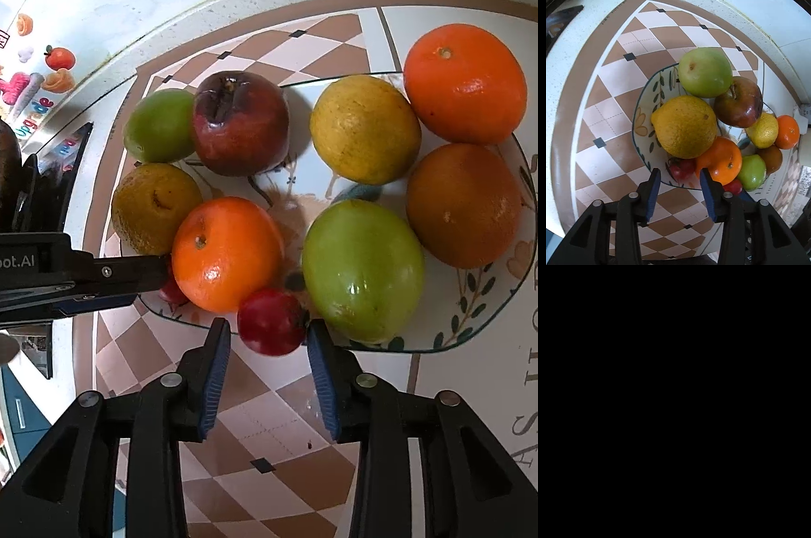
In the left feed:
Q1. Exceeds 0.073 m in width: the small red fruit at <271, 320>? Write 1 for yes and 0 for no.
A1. 0

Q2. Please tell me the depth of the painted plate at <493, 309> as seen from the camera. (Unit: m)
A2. 0.095

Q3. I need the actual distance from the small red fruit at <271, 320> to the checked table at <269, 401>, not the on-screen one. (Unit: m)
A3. 0.082

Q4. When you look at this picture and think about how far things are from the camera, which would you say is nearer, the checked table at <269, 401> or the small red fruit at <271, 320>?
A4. small red fruit

